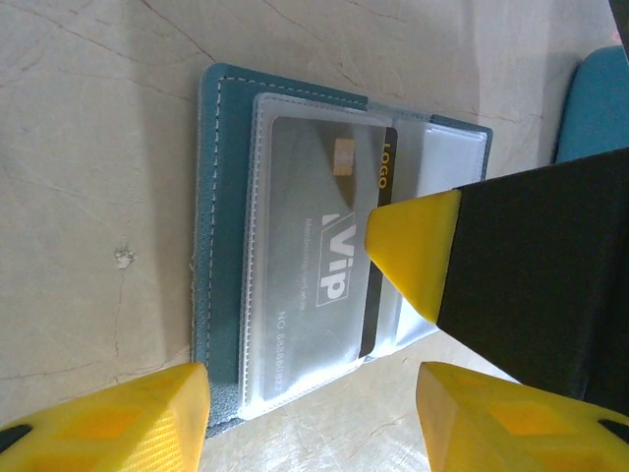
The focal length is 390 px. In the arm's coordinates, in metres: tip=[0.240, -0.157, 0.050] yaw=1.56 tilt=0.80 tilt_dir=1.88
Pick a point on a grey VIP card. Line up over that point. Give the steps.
Grey VIP card: at (324, 192)
Spot straight below the gripper: (256, 350)
Error right in the image ~ 0.025 m
Error up in the image ~ 0.042 m
Image right, in the arm's axes = (cos(yaw), sin(yaw)) = (cos(1.56), sin(1.56)) = (0.011, 1.000)
Image up, in the arm's axes = (-sin(yaw), cos(yaw)) = (-1.000, 0.011)
Move = error right * image right + error up * image up = 0.025 * (0.011, 1.000) + 0.042 * (-1.000, 0.011) = (-0.042, 0.025) m
Goal = tip + move = (0.240, -0.157) + (-0.042, 0.025) = (0.198, -0.132) m
Distance to move = sqrt((-0.042)**2 + 0.025**2) = 0.049 m
Lined up before the move (within 0.02 m)? 0.049 >= 0.02, so no
